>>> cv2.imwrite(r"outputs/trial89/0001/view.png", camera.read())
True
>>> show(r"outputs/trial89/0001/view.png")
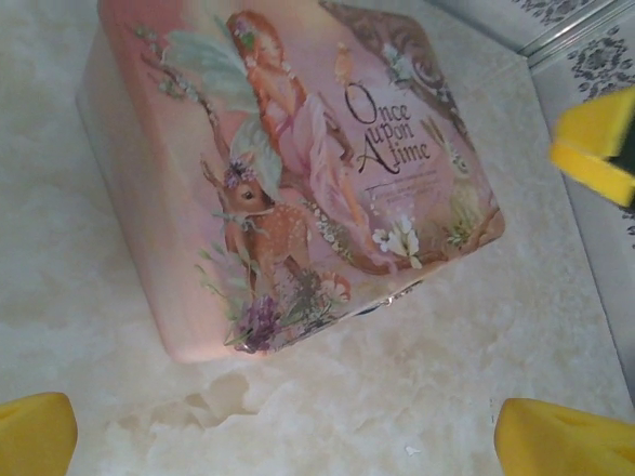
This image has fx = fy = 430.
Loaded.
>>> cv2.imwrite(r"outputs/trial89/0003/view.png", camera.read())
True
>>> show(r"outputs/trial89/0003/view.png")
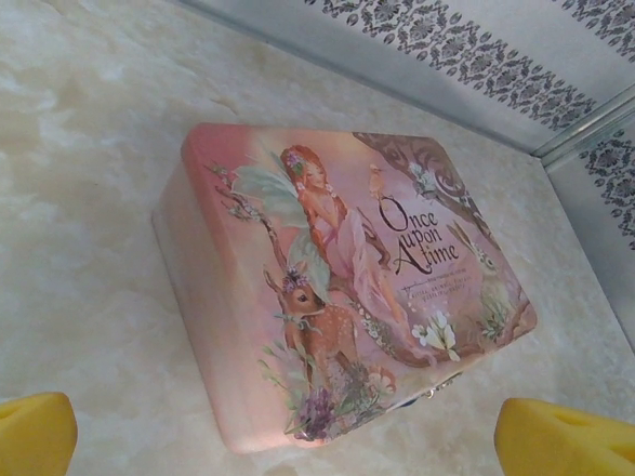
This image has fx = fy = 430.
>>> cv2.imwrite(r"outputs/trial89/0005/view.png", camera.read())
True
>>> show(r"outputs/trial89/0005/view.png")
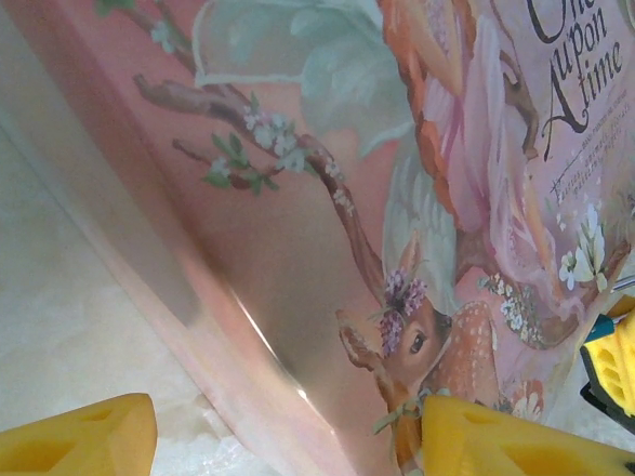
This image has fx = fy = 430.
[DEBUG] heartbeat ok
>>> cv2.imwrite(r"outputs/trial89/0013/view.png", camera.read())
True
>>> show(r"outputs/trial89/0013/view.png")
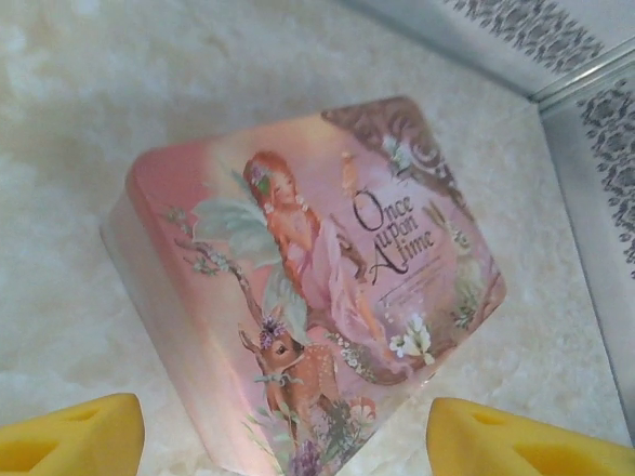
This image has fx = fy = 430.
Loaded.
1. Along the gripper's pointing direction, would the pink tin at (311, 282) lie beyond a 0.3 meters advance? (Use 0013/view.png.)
No
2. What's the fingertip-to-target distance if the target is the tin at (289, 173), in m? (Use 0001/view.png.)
0.14 meters
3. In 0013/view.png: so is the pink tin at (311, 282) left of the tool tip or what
No
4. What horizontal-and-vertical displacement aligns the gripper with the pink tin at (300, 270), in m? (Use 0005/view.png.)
Right: 0.00 meters, then up: 0.04 meters
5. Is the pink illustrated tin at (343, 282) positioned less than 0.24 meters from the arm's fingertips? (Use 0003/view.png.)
Yes
